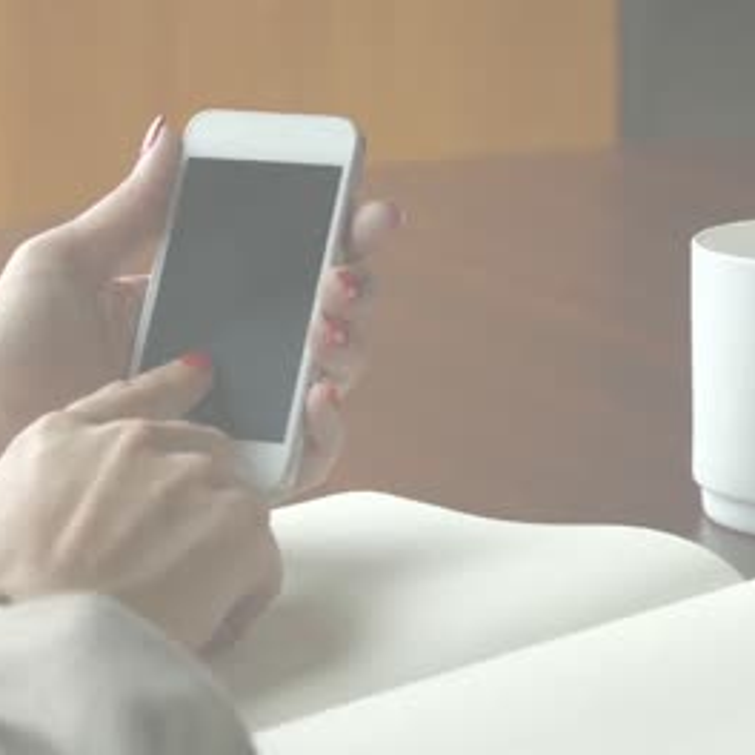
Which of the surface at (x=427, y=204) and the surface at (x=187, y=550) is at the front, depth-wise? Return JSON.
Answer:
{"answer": "surface at (x=187, y=550)"}
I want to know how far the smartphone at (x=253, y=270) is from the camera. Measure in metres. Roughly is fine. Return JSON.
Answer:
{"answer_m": 1.3}
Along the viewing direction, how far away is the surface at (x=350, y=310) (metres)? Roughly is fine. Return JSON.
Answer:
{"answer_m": 1.3}
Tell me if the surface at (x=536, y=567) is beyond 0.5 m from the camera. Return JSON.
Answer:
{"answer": true}
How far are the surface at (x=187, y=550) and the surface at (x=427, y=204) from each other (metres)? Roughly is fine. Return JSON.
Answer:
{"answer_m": 0.6}
